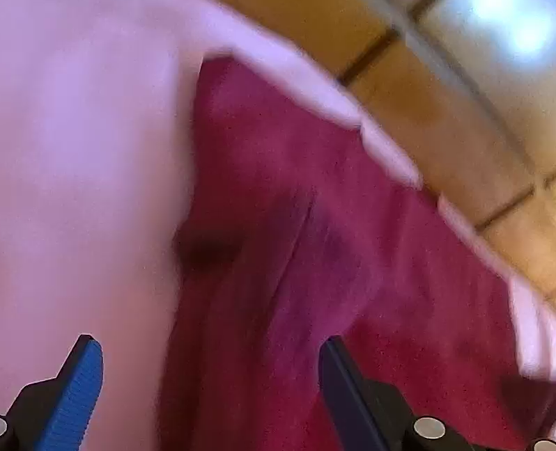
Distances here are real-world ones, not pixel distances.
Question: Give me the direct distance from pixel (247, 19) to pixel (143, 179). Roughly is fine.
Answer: ~31 centimeters

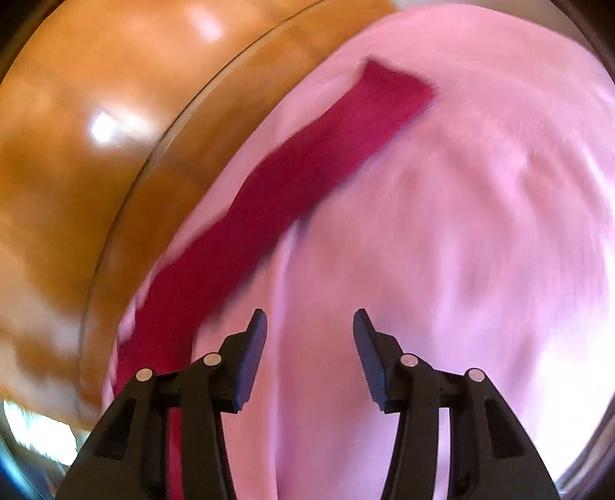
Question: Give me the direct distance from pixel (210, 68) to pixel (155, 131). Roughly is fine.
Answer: ~15 centimeters

